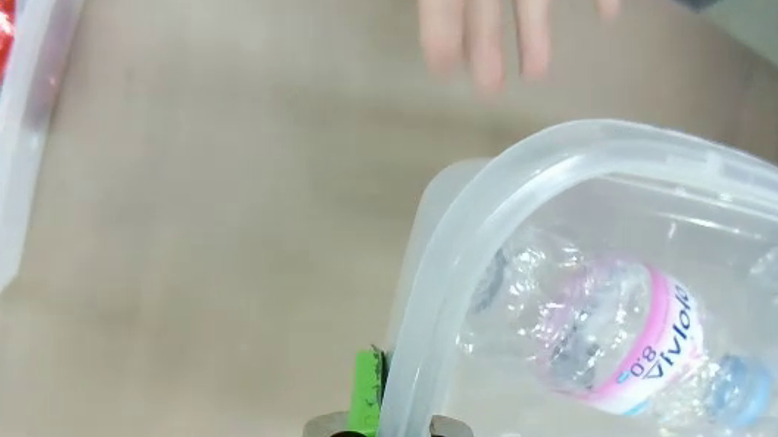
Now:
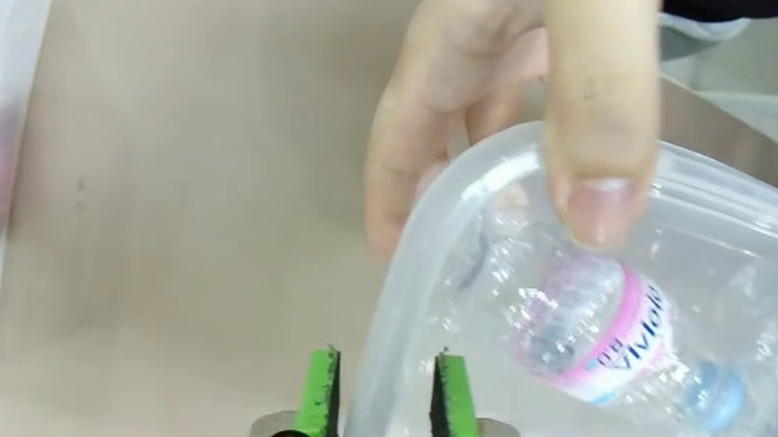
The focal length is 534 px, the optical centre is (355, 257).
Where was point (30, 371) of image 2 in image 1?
[56, 272]
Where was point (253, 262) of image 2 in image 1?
[297, 151]
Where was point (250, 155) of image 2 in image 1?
[298, 48]
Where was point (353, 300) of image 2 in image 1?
[394, 194]
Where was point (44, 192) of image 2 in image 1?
[92, 82]
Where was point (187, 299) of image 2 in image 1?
[228, 189]
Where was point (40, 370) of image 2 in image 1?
[67, 270]
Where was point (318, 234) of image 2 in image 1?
[361, 125]
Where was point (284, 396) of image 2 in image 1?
[321, 296]
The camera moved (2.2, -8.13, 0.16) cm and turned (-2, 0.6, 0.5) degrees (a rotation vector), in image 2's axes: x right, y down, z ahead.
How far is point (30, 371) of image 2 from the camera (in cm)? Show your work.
Same point in image 1: (56, 272)
Lens distortion: too large to triangulate
Estimated depth ≈ 32.9 cm
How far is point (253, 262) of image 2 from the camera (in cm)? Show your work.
Same point in image 1: (297, 151)
Lens distortion: small
Corrected for the turn = (297, 151) rotated by (2, -0.6, -0.5) degrees = (290, 132)
Parallax in y = 132 - 262 = -130 px
Pixels from centre = 132 - 257 = -125 px
Depth = (focal length * move down - pixels from centre * move ahead) / parallax = (534 * (-8.13) - (-125) * 0.16) / (-130) = (-4341.42 - (-20)) / (-130) = -4321.42 / (-130) = 33.2 cm
